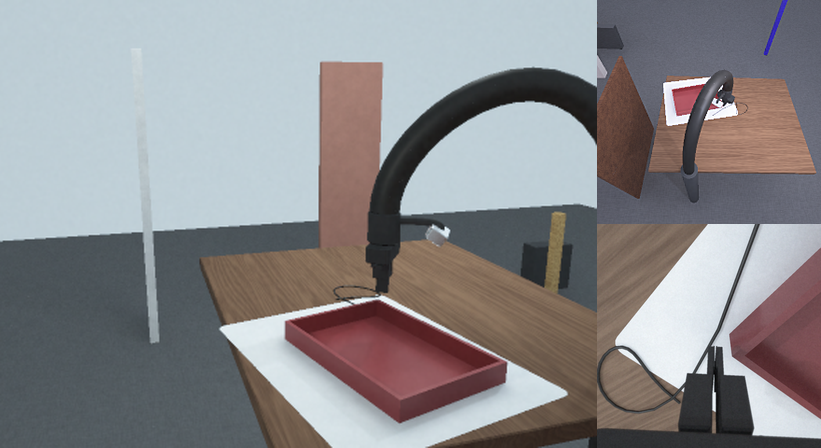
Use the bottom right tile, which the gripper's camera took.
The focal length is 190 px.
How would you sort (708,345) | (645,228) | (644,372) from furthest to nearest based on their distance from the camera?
1. (644,372)
2. (708,345)
3. (645,228)

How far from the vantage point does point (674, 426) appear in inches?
10.36

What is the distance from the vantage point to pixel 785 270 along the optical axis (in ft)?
0.494

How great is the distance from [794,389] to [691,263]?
143 millimetres

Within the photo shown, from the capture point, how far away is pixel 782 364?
0.646 ft

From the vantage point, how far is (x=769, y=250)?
0.144 m

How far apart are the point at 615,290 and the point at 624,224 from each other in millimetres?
51

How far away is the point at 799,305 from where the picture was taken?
130 mm

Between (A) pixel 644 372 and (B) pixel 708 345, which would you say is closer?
(B) pixel 708 345

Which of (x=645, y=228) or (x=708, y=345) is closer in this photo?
(x=645, y=228)

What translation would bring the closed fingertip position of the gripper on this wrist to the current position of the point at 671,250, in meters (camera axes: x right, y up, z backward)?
(-0.032, 0.080, -0.002)

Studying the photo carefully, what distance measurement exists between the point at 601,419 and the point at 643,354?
0.443ft

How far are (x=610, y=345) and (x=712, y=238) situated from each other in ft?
0.456

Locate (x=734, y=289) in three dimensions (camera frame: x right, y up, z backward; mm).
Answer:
(20, 37, -156)

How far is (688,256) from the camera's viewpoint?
5.79 inches

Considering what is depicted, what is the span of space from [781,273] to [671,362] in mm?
132

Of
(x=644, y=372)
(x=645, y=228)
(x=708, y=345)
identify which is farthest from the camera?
(x=644, y=372)

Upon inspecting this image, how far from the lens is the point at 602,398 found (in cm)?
23.6

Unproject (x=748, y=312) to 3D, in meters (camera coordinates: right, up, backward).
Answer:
(0.034, 0.020, -0.171)

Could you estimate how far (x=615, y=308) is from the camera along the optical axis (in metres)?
0.172

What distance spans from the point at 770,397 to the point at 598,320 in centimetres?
19.9

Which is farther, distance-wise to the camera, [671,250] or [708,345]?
[708,345]

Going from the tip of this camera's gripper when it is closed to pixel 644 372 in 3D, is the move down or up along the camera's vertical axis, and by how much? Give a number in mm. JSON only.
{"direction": "down", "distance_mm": 23}

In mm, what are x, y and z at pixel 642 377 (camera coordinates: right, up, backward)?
(-73, -46, -216)

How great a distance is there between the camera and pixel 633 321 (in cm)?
17.8

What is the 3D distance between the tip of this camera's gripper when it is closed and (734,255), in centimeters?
7.9
